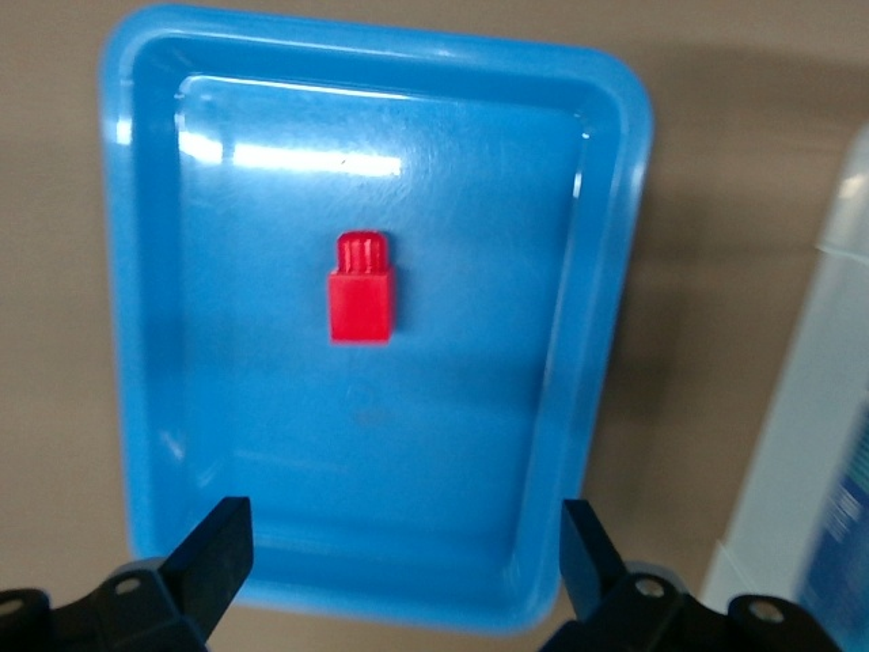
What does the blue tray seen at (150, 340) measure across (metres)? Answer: 0.261 metres.
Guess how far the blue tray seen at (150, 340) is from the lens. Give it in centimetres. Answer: 28.8 centimetres.
